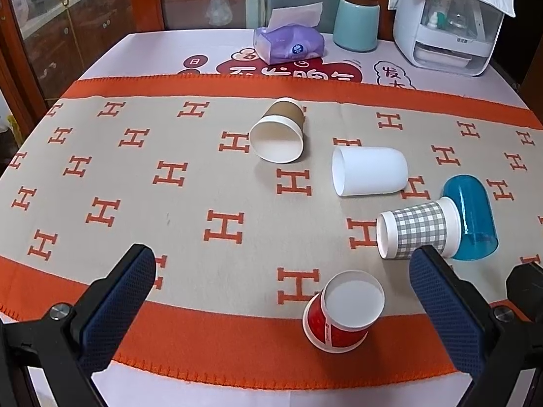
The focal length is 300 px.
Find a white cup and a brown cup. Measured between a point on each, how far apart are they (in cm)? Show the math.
White cup: at (369, 170), depth ≈ 36.3 cm
Brown cup: at (279, 136), depth ≈ 41.4 cm
Gap in the image plane ≈ 12.0 cm
Depth gap = 41.4 − 36.3 = 5.1 cm
Total distance = √(gap in the image plane² + depth gap²) = √(12.0² + 5.1²) = 13.0 cm
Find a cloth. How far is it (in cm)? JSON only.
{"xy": [123, 173], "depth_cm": 40.9}
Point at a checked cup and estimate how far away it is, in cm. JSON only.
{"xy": [420, 228], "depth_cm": 29.4}
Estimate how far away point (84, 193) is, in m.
0.379
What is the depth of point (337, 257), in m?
0.334
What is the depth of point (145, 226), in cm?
35.2
